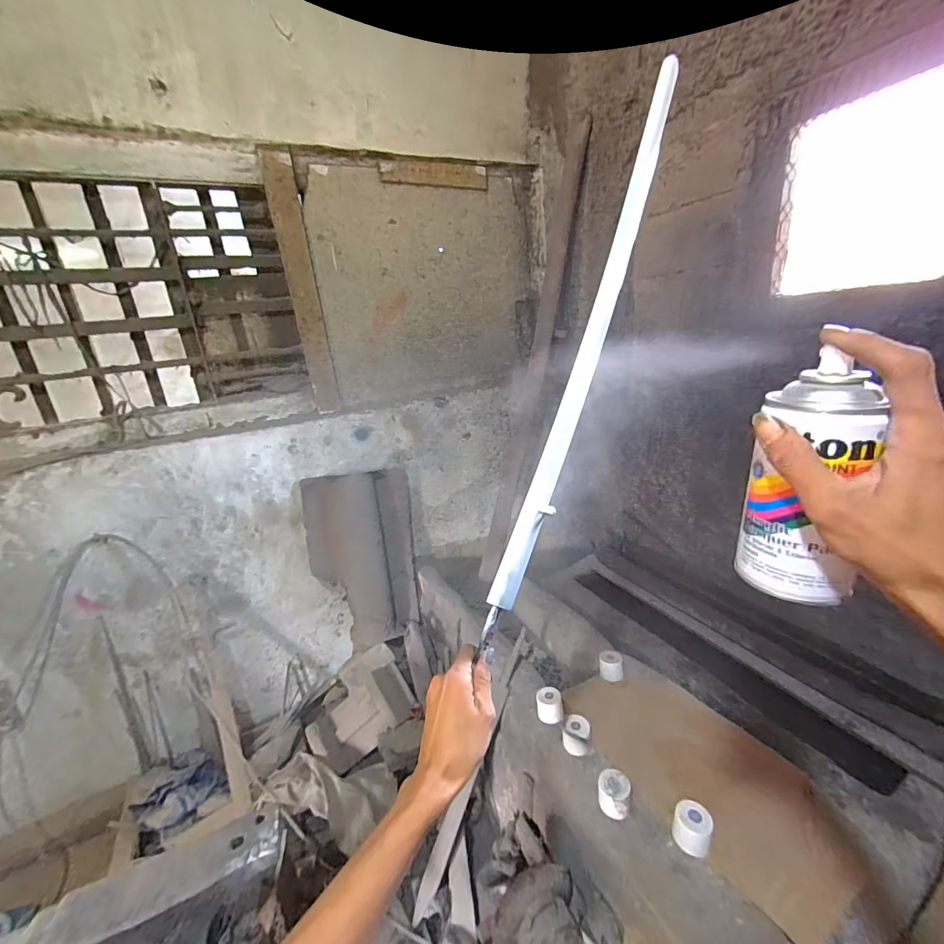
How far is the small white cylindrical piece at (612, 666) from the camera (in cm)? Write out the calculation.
Opposite edges: (611, 650), (611, 683)
Physical span ≈ 9.1 cm
Apparent span = 683 − 650 = 33 px
Focal length ≈ 420 px
Depth = focal length × physical span ÷ apparent span = 420 × 9.1 ÷ 33 = 115.8 cm
